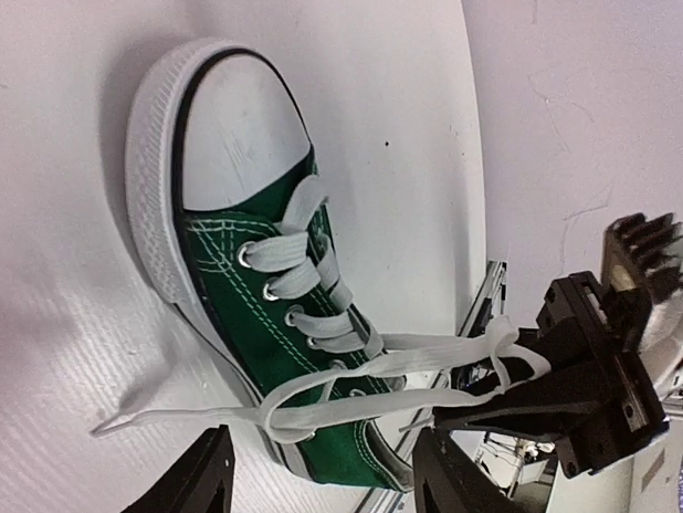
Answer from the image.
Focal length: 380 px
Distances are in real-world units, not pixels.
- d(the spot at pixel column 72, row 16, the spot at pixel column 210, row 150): 7.8 cm
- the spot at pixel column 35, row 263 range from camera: 9.7 cm
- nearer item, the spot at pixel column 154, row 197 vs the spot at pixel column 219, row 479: The spot at pixel column 219, row 479
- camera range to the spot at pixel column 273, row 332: 14.2 cm
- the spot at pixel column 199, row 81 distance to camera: 10.2 cm
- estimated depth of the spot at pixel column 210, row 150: 10.9 cm
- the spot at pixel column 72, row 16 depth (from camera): 9.0 cm
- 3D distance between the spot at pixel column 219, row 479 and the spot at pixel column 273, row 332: 6.7 cm
